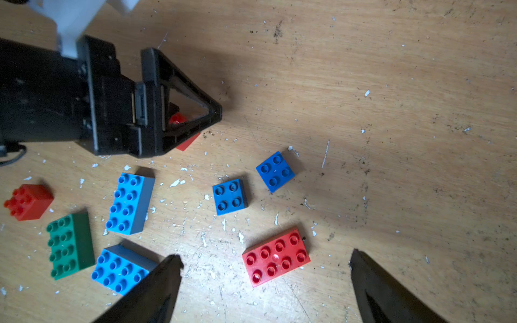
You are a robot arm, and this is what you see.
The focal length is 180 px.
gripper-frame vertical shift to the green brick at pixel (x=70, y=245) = down 8.9 centimetres
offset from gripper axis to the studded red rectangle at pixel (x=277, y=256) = right 1.6 centimetres and down 7.1 centimetres
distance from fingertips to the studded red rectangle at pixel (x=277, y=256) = 9.3 centimetres
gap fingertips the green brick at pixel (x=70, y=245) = 25.4 centimetres
